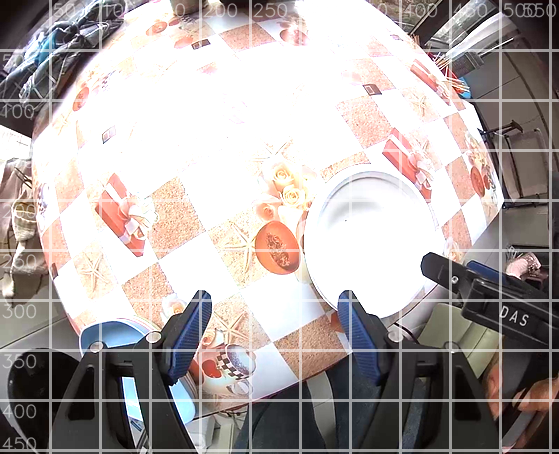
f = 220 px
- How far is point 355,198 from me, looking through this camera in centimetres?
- 18.4 cm
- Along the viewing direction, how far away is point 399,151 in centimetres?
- 21.0 cm
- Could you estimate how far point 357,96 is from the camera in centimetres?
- 20.4 cm
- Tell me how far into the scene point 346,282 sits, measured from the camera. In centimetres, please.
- 19.0 cm
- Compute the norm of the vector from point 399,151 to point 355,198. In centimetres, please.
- 10.5 cm
